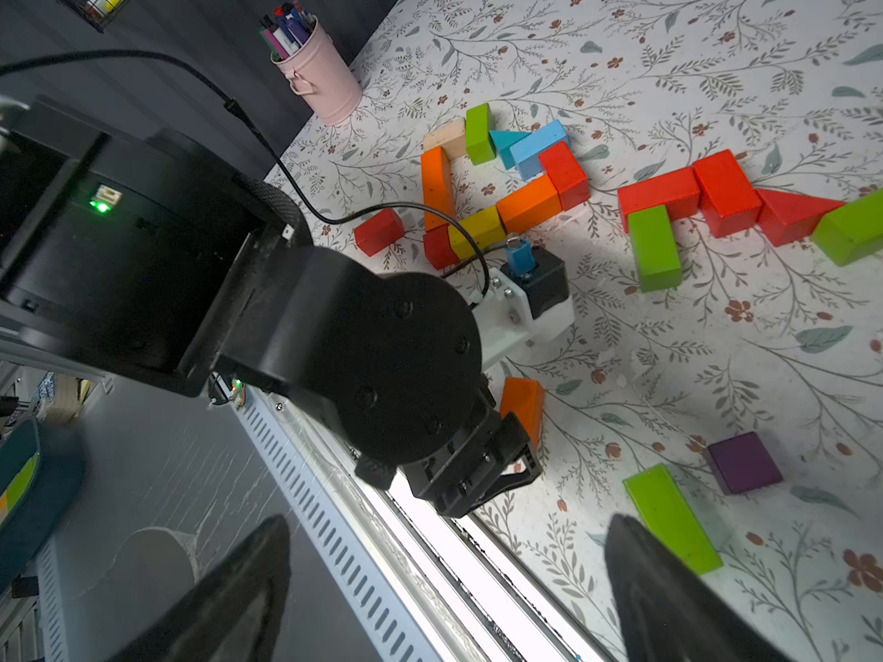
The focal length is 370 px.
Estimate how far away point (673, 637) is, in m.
0.075
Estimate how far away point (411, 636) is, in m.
0.306
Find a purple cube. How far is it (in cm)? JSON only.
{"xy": [741, 462], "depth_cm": 23.5}
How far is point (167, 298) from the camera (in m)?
0.134
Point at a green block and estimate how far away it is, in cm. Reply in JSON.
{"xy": [656, 494], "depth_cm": 24.7}
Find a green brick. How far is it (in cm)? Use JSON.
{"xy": [656, 255], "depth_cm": 30.5}
